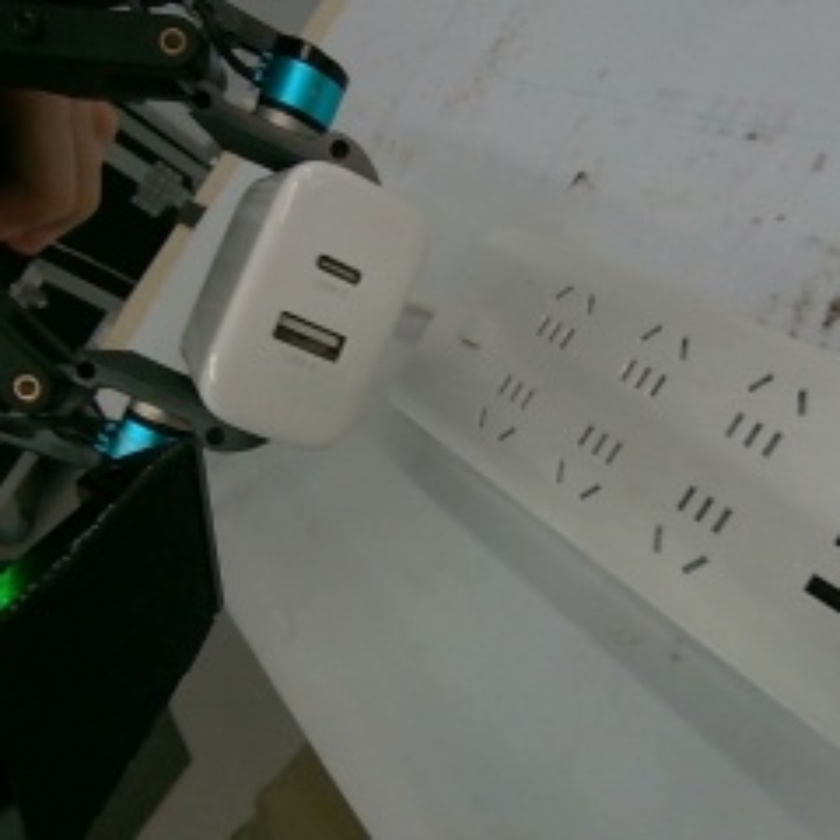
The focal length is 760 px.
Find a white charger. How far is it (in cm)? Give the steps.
Pixel: (313, 271)
Endpoints: (246, 427), (355, 177)
Span in pixels = sqrt((355 - 246)^2 + (427 - 177)^2) = 273 px
Actual span: about 5.0 cm
Depth = focal length * actual span / span in pixels = 760 * 5.0 / 273 = 13.9 cm
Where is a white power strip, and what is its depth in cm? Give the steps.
Pixel: (726, 460)
Endpoints: (654, 607), (766, 331)
Span in pixels = sqrt((766 - 654)^2 + (607 - 331)^2) = 298 px
Actual span: about 8.6 cm
Depth = focal length * actual span / span in pixels = 760 * 8.6 / 298 = 21.9 cm
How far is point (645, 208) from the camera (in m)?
0.30
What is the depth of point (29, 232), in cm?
20.5
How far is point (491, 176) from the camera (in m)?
0.37
